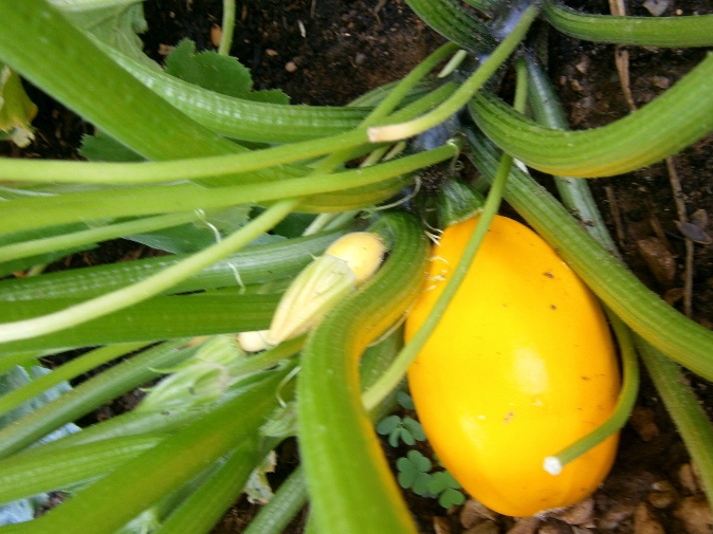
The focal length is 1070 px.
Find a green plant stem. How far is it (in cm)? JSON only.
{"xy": [444, 296], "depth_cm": 53.2}
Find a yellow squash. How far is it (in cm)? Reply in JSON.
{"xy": [513, 370], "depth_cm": 57.7}
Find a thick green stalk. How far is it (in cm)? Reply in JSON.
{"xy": [242, 109], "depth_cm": 57.6}
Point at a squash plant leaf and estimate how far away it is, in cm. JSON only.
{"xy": [217, 73], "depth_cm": 68.2}
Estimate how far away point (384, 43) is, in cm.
76.0
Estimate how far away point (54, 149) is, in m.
0.809
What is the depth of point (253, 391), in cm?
58.7
